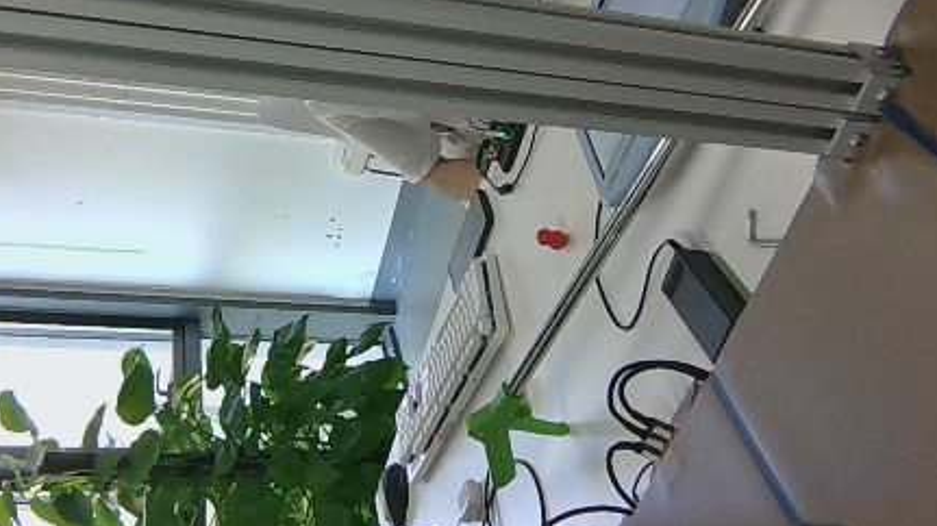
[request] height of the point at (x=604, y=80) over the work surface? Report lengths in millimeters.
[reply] Approx. 180 millimeters.
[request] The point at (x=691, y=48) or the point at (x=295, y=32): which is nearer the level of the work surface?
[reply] The point at (x=691, y=48).
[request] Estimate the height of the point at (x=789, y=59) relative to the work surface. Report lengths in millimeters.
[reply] Approx. 75 millimeters.
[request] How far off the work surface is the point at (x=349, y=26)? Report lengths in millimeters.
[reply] Approx. 320 millimeters.
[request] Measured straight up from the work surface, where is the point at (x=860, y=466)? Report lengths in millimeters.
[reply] Approx. 0 millimeters.
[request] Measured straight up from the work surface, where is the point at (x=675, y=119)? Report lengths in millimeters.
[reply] Approx. 130 millimeters.
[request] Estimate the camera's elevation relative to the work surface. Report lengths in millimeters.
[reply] Approx. 438 millimeters.
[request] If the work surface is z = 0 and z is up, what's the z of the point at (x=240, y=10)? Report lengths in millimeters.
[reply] Approx. 374 millimeters.
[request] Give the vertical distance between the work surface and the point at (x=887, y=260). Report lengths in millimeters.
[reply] Approx. 0 millimeters.
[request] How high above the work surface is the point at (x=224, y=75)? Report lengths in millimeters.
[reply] Approx. 377 millimeters.
